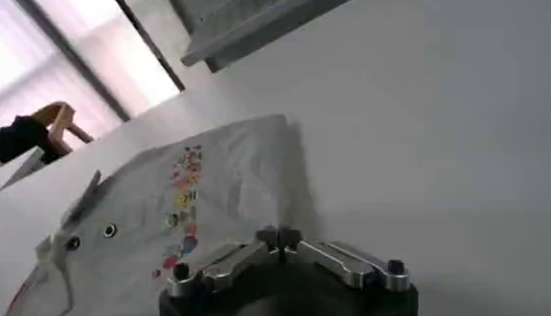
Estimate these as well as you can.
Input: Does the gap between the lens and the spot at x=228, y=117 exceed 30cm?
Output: Yes.
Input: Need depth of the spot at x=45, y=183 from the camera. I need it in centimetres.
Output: 61cm.
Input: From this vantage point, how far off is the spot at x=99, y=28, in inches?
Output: 64in.
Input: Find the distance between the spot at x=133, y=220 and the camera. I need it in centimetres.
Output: 34cm.
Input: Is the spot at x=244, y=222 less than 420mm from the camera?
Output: Yes.
